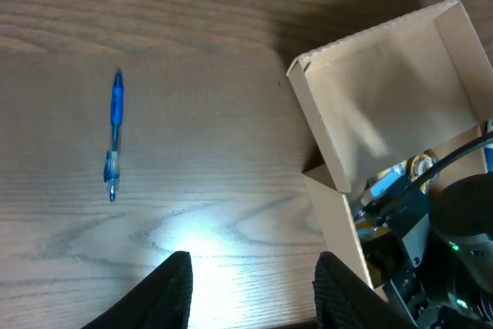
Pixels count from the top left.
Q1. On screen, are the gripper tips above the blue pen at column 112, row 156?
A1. No.

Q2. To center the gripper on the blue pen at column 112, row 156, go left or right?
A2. Left for the blue pen at column 112, row 156.

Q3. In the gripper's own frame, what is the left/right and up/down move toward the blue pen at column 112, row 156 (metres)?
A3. Move 0.155 m to the left and 0.078 m down.

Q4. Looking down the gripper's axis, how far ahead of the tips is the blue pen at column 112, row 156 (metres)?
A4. Approximately 0.240 m.

